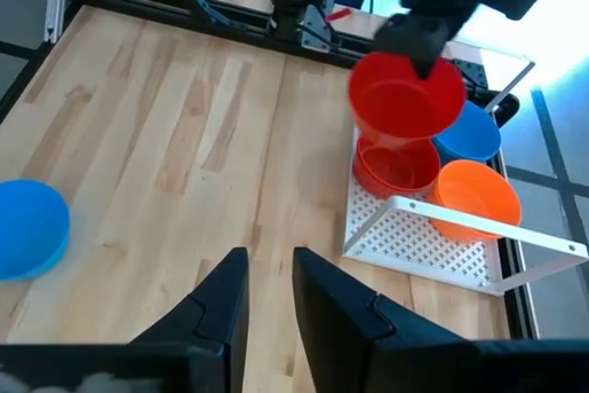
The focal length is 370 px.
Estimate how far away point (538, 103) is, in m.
2.043
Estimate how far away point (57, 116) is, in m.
0.534
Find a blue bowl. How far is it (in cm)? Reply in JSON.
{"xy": [9, 233], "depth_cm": 43.9}
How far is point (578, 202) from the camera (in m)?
1.728
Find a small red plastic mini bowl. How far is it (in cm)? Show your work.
Location: (398, 171)
Edges: (353, 167), (439, 170)
Apparent size = √((439 - 353)² + (170 - 167)²) = 86 px
Physical size ≈ 11.8 cm
Depth = focal length · physical size / apparent size = 370 · 11.8 / 86 = 50.8 cm
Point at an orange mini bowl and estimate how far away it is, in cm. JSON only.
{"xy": [471, 189], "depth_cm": 54.6}
